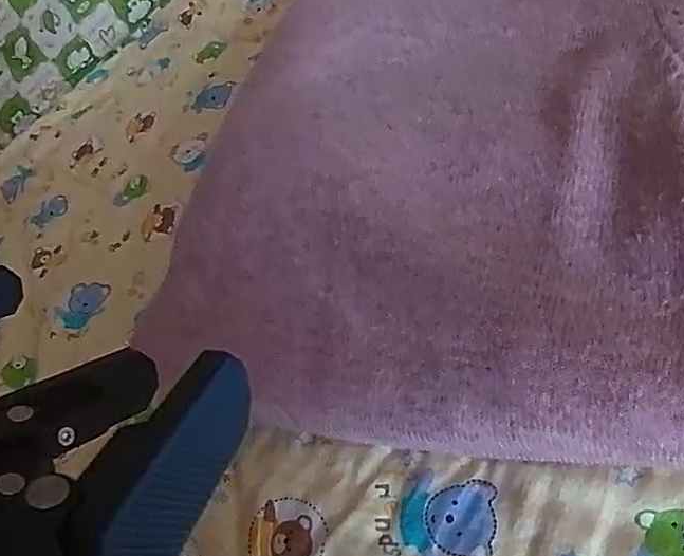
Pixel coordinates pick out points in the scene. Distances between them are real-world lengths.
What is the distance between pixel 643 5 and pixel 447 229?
108mm

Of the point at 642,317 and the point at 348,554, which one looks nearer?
the point at 642,317

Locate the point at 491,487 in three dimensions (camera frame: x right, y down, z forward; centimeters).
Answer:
(4.2, 6.5, 18.7)

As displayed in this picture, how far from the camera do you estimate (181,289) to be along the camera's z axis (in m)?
0.234

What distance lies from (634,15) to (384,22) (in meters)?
0.102

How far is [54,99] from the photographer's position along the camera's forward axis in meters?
0.501

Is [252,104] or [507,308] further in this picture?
[252,104]

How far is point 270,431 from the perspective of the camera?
231 mm

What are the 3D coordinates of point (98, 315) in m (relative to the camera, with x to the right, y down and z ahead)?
(-0.121, 0.021, 0.306)

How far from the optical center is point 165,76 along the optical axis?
45.2 cm

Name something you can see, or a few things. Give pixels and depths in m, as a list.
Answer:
- purple sweater (510, 192): 0.179 m

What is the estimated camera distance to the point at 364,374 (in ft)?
0.611

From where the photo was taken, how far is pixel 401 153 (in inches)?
7.99

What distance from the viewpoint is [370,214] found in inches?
7.72

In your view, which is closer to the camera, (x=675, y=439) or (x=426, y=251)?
(x=675, y=439)

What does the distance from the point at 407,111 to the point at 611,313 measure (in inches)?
3.99

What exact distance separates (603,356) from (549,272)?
27 millimetres

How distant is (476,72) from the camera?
214 millimetres
